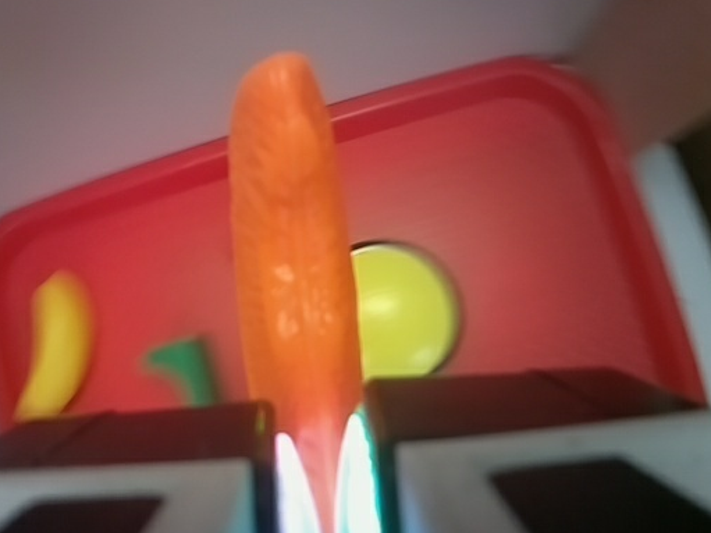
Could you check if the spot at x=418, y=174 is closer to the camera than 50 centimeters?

Yes

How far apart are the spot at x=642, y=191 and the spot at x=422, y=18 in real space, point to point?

About 15.4 centimeters.

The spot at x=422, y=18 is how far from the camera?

Estimated at 23.0 centimeters.

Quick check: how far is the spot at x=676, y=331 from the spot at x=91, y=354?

My estimate is 34.7 centimeters.

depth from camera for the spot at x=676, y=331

Approximately 25.3 centimeters.

